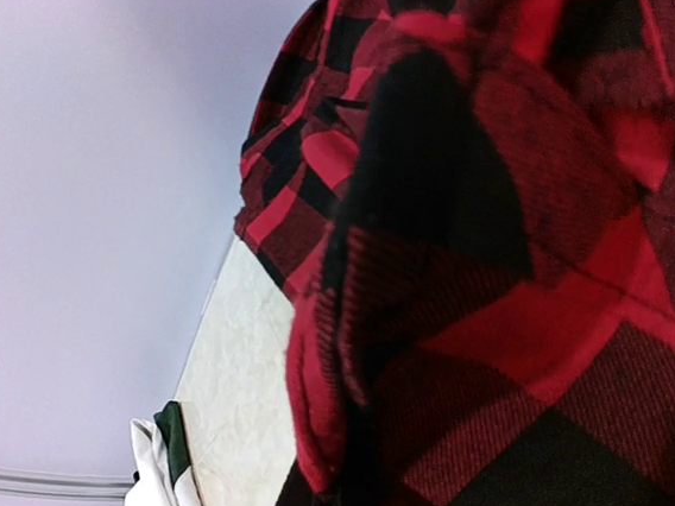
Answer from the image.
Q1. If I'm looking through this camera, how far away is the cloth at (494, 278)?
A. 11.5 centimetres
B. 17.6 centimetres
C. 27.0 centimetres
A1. A

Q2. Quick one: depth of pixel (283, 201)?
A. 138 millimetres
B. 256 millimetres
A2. B

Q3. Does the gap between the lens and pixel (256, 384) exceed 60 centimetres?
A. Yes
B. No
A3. B

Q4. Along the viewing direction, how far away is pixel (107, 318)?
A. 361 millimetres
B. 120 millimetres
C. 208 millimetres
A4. A

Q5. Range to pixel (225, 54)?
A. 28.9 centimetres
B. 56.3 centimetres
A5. A

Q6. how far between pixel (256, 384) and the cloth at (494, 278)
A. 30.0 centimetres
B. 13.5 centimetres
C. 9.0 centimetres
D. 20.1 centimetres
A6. D

